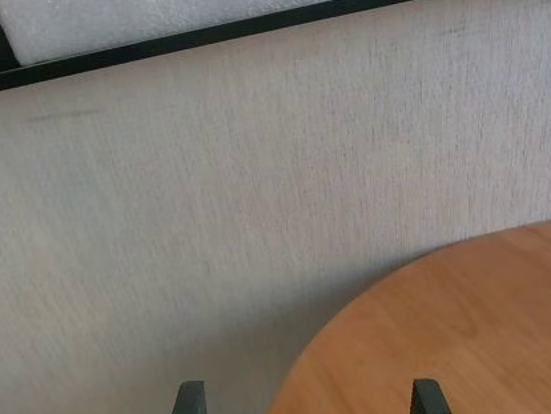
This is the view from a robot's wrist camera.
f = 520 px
the point at (x=64, y=83) camera depth ... 41 centimetres
depth of the point at (x=115, y=43) ... 38 centimetres
distance camera to the point at (x=137, y=257) ... 49 centimetres
the point at (x=73, y=385)/the point at (x=220, y=216) closer to camera ... the point at (x=220, y=216)
viewer distance to the point at (x=293, y=48) ... 42 centimetres
the point at (x=163, y=123) range from camera ... 43 centimetres
the point at (x=73, y=385) / the point at (x=220, y=216) distance ... 26 centimetres
